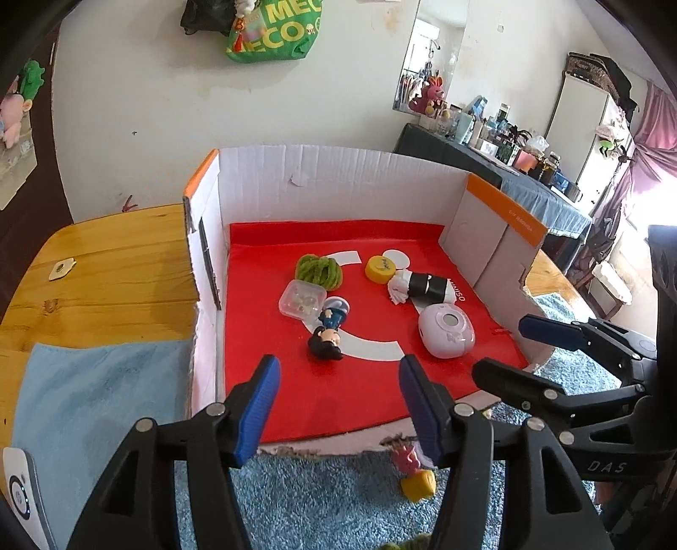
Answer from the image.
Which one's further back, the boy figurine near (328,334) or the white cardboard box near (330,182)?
white cardboard box

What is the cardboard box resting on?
A wooden table with blue cloth

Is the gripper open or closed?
The gripper is open.

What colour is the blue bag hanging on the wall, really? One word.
Green

